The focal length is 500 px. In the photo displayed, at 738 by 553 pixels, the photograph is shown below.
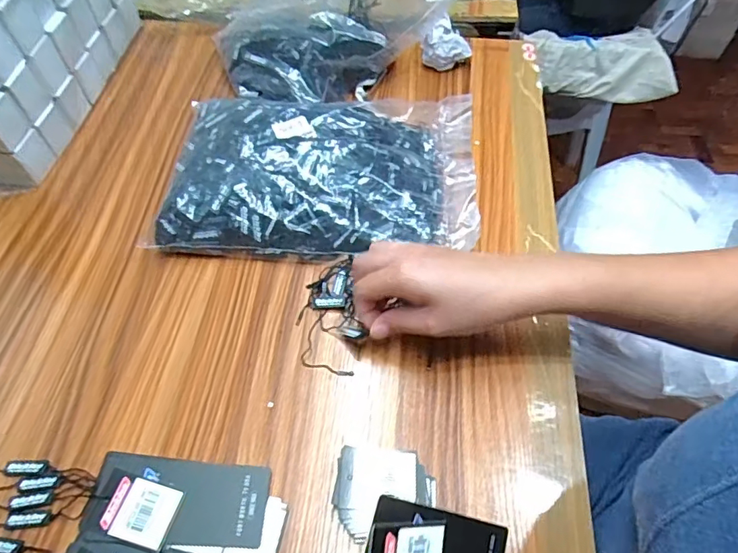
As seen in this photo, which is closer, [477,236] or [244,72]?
[477,236]

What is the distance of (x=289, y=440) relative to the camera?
35.3cm

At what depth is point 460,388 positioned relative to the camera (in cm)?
37.5

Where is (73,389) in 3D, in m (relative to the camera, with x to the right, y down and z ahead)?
(-0.223, 0.086, 0.376)

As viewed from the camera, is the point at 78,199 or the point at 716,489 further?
the point at 78,199

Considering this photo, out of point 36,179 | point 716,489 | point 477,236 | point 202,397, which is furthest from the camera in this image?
point 36,179

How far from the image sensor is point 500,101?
1.833ft

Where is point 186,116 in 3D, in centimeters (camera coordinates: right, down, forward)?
(-19.4, -17.0, 53.0)

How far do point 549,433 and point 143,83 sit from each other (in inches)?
21.42

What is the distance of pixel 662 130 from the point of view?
1841 millimetres

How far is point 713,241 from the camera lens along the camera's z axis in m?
0.953

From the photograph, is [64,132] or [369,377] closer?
[369,377]

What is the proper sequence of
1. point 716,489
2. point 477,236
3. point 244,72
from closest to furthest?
point 716,489, point 477,236, point 244,72

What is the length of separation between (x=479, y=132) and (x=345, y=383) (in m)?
0.310

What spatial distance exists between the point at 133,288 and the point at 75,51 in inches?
11.07

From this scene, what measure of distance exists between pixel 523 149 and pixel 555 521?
35.6 centimetres

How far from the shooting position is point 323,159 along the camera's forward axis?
0.436m

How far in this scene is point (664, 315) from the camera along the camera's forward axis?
12.91 inches

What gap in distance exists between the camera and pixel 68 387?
378 millimetres

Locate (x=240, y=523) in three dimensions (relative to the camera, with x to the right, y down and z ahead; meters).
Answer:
(-0.082, 0.159, 0.320)

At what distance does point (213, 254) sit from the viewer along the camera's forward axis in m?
0.436

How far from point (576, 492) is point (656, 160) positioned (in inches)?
35.25

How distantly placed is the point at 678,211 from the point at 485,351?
2.590 feet
